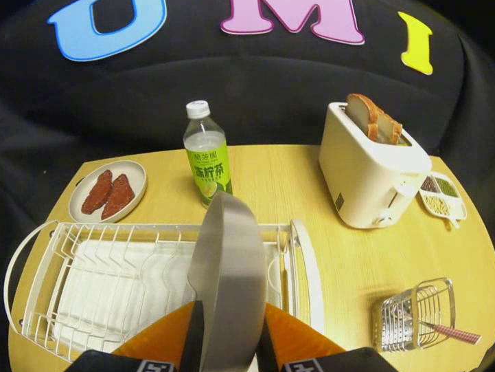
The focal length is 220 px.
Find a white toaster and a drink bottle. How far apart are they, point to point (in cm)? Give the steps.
White toaster: at (369, 170), depth: about 25.0 cm
Drink bottle: at (206, 155), depth: about 29.3 cm
Gap in the image plane: about 21.5 cm
Depth gap = 29.3 - 25.0 = 4.3 cm
Straight-line distance = sqrt(gap in the image plane^2 + depth gap^2) = sqrt(21.5^2 + 4.3^2) = 21.9 cm
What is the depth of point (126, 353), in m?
0.07
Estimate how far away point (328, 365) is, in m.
0.06
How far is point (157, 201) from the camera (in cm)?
42.6
